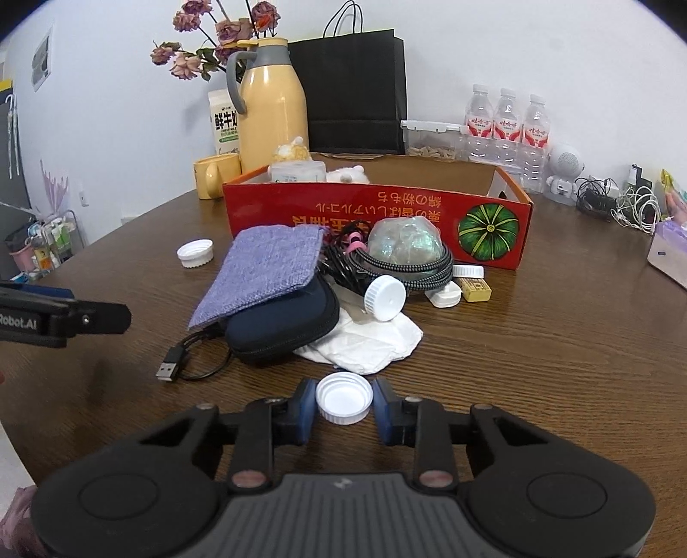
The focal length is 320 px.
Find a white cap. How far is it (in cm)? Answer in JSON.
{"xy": [342, 394], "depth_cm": 15.3}
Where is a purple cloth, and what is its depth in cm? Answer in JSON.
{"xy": [273, 260], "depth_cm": 22.6}
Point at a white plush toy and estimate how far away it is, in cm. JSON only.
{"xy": [349, 175], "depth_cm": 38.3}
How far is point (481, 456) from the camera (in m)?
0.07
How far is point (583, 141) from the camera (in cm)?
49.6
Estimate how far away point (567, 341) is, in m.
0.20
